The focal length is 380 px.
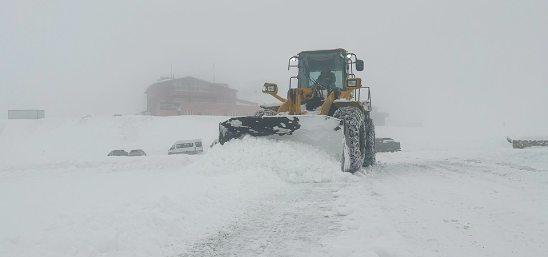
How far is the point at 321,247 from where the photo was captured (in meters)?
3.07

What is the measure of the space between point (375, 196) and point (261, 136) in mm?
3236

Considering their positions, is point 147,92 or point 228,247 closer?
point 228,247

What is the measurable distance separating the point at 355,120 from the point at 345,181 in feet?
5.11

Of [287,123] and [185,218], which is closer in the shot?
[185,218]

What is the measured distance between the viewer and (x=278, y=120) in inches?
300

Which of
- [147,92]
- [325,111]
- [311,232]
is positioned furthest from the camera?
[147,92]

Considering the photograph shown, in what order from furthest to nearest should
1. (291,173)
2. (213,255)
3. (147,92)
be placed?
(147,92) → (291,173) → (213,255)

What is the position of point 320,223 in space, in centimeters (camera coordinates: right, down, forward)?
(47, 97, 384)

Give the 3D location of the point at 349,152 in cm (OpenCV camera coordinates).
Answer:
(150, 48, 751)

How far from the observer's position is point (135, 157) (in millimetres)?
14391

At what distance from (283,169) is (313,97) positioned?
8.96 feet

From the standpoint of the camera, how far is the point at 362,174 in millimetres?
7676

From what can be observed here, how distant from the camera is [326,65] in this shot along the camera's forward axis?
9.62m

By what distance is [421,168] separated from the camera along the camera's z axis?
9008 millimetres

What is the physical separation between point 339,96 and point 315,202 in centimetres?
472

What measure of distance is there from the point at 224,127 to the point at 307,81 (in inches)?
107

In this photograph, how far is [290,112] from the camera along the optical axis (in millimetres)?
8844

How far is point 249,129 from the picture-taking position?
25.9 feet

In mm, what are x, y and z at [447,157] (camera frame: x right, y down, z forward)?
(6006, 1016, 12984)

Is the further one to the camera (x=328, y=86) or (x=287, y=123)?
(x=328, y=86)

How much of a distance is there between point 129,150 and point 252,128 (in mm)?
24880

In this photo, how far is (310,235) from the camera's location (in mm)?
3424
